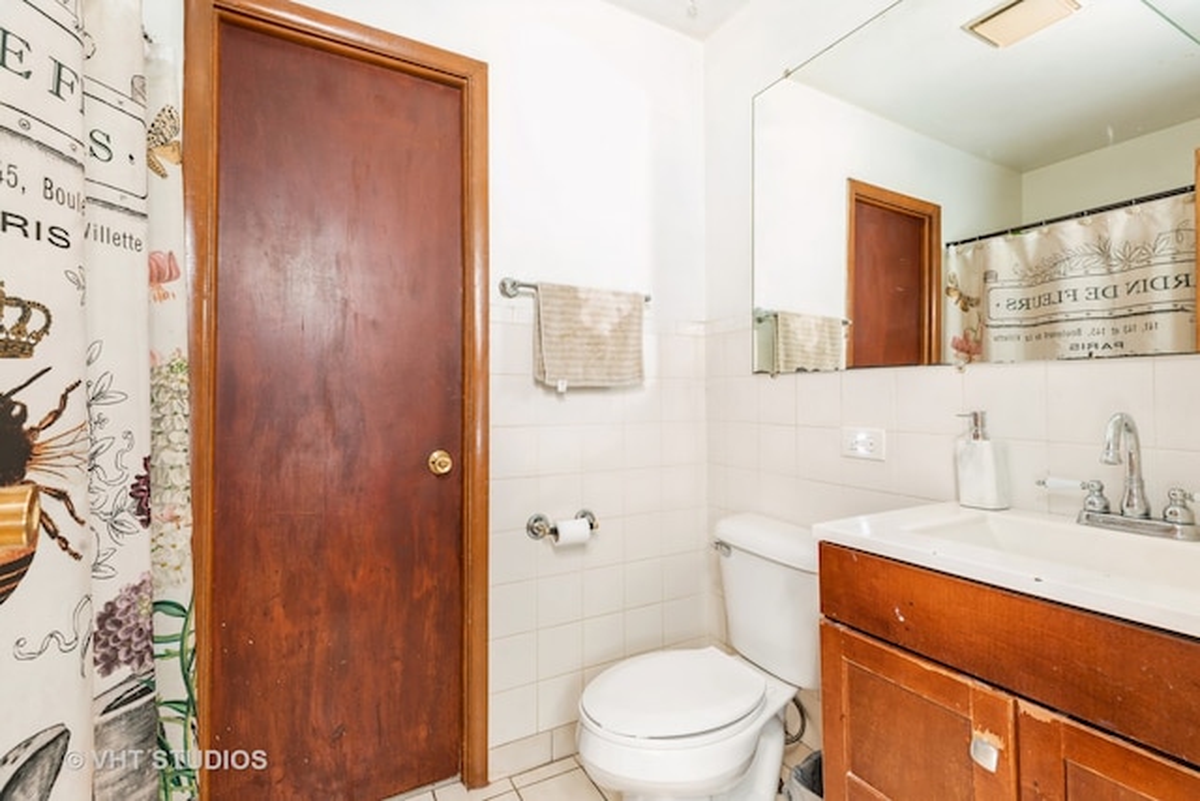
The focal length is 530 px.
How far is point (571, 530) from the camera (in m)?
1.55
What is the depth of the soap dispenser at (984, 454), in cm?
112.5
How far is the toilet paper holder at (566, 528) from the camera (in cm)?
154.9
